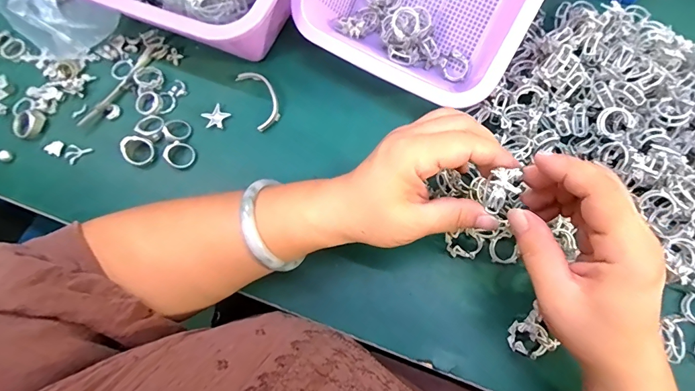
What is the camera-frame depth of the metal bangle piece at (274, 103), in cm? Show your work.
Edge pixels: (244, 72), (268, 128)
Real size across the view ~ 5.8 cm
Size in pixels = sqrt((268 - 244)**2 + (128 - 72)**2) = 61 px
Focal length ~ 380 px
Depth = focal length * real size / size in pixels = 380 * 5.8 / 61 = 36.1 cm
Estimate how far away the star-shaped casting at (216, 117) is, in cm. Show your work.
Edge pixels: (220, 108), (205, 126)
Real size across the view ~ 2.3 cm
Size in pixels = sqrt((220 - 205)**2 + (126 - 108)**2) = 23 px
Depth = focal length * real size / size in pixels = 380 * 2.3 / 23 = 38.0 cm
